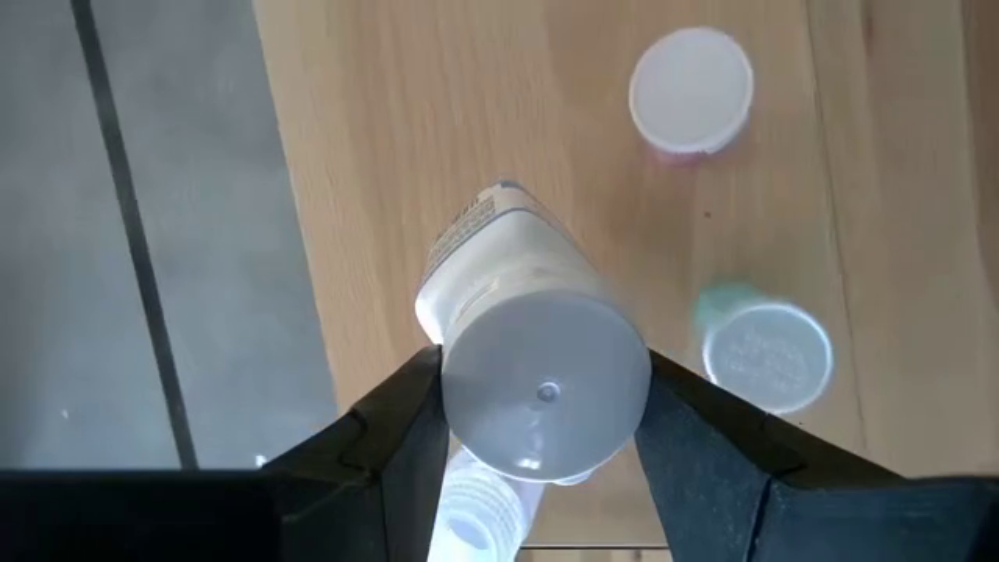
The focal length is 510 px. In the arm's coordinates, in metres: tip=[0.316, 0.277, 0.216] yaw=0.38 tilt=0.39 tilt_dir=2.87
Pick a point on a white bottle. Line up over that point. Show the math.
White bottle: at (547, 369)
Where the gripper would land: (549, 373)
Offset right in the image ~ 0.004 m
Offset up in the image ~ 0.006 m
Image right, in the arm's axes = (cos(yaw), sin(yaw)) = (cos(0.38), sin(0.38)) = (0.929, 0.371)
Image up, in the arm's axes = (-sin(yaw), cos(yaw)) = (-0.371, 0.929)
Move = offset right * image right + offset up * image up = 0.004 * (0.929, 0.371) + 0.006 * (-0.371, 0.929) = (0.001, 0.007) m
Target = tip + move = (0.316, 0.277) + (0.001, 0.007) = (0.317, 0.284) m
Distance to move = sqrt(0.001**2 + 0.007**2) = 0.007 m
Lined up before the move (within 0.02 m)? 0.007 < 0.02, so yes
